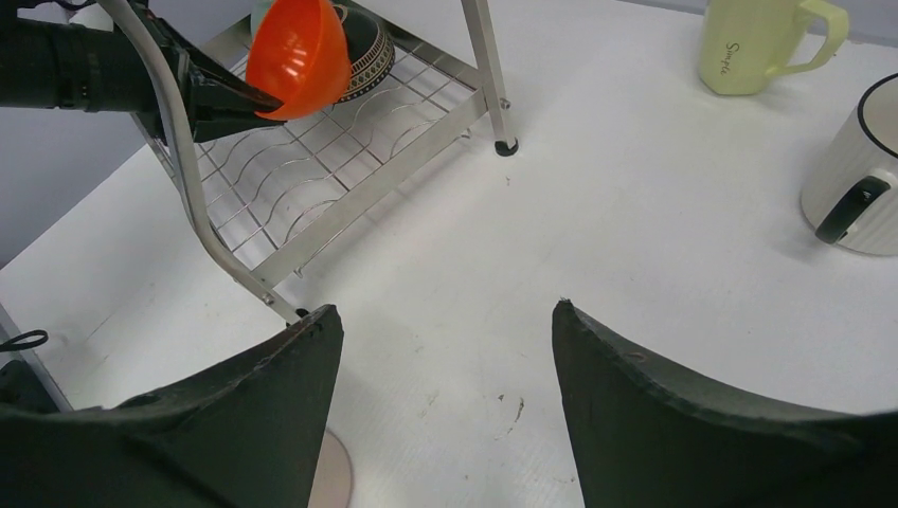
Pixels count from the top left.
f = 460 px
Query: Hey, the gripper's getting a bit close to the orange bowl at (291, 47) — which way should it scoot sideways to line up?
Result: Left
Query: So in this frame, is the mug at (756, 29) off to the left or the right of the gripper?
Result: Right
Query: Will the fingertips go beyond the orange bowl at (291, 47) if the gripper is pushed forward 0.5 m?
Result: Yes
